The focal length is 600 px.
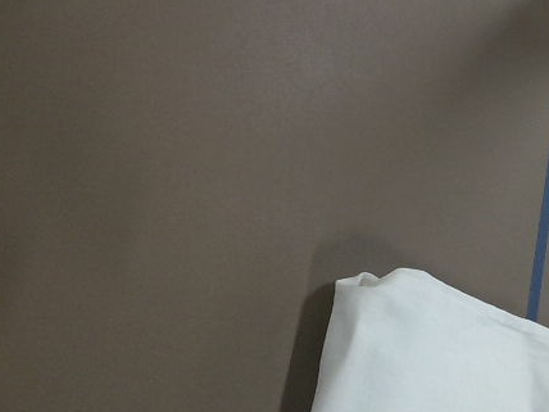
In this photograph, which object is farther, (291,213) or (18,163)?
(291,213)

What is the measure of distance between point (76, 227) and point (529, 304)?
276mm

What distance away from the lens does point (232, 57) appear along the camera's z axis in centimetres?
28.9

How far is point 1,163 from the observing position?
0.749ft

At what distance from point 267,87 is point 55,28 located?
0.331 ft

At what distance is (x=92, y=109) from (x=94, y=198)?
0.038 metres

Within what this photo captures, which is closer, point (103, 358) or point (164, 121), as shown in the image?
point (103, 358)

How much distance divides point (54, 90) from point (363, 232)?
165 mm

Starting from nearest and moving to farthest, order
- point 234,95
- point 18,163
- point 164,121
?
point 18,163, point 164,121, point 234,95

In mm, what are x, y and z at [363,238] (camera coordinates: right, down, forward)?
(47, 17, 312)

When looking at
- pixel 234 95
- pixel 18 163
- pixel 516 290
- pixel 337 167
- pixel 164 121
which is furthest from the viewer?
pixel 516 290

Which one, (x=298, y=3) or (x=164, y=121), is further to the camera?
(x=298, y=3)

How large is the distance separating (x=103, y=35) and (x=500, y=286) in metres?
0.264

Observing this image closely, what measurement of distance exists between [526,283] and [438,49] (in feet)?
0.507

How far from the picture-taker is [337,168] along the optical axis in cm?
31.1

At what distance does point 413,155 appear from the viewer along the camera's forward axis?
0.339 meters

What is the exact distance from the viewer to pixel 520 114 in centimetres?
39.5

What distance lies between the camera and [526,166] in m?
0.390

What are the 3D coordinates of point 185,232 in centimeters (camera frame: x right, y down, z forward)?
(-3.9, 1.2, 26.1)

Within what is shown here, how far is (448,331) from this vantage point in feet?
0.999

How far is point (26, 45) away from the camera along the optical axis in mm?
240

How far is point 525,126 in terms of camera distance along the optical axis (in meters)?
0.396

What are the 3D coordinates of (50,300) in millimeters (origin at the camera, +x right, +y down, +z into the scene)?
(-86, 36, 229)
